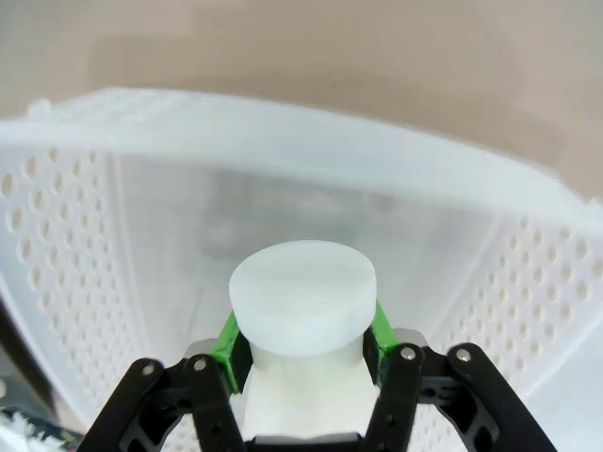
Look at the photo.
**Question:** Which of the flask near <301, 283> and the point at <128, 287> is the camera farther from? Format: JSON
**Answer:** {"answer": "point at <128, 287>"}

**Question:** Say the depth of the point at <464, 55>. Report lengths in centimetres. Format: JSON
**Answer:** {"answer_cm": 10.8}

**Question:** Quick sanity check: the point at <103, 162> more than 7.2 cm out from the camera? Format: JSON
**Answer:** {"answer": true}

